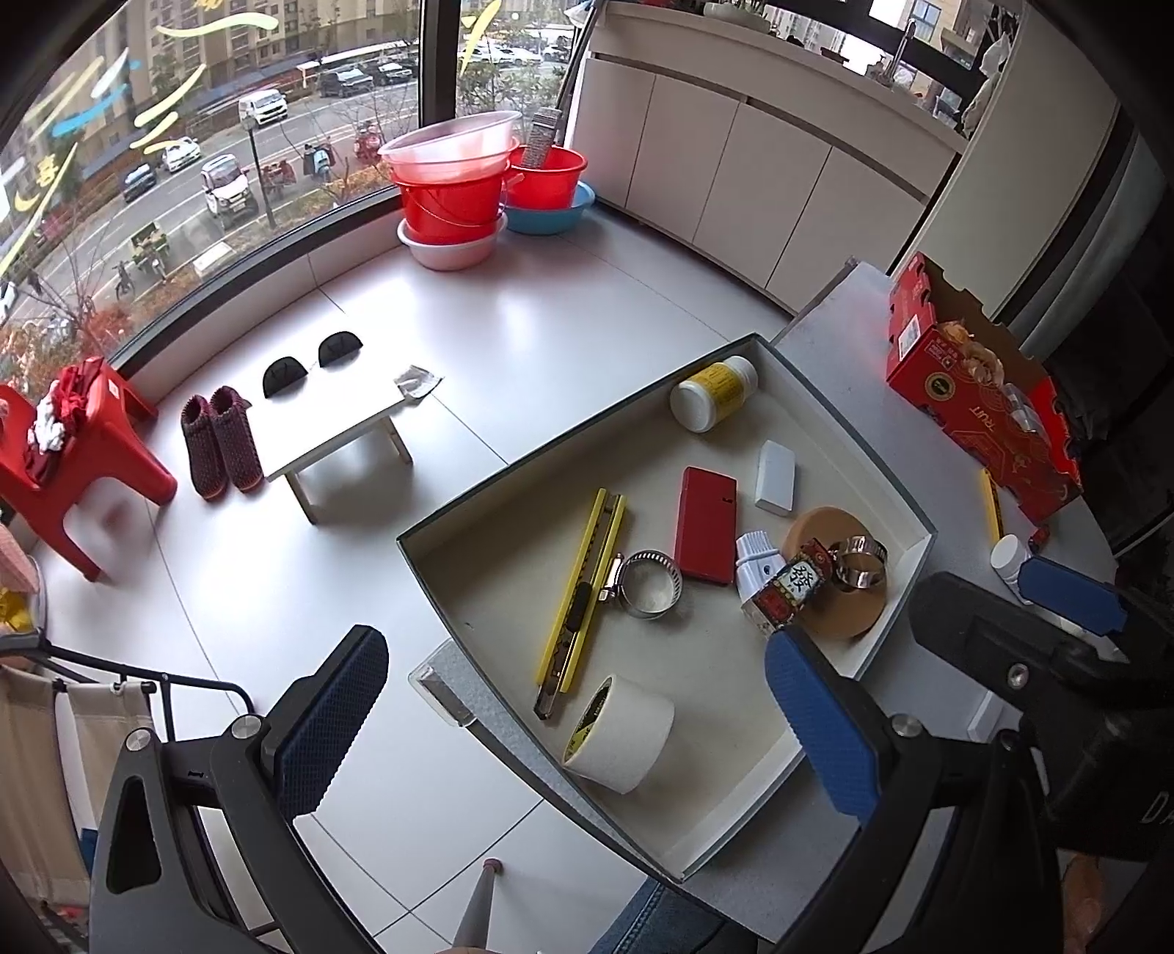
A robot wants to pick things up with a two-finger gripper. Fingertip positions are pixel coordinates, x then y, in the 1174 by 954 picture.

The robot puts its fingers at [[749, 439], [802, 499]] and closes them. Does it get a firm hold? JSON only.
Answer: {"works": true}

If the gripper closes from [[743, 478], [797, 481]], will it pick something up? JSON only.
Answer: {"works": true}

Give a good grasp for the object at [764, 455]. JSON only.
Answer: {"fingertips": [[741, 469], [798, 494]]}

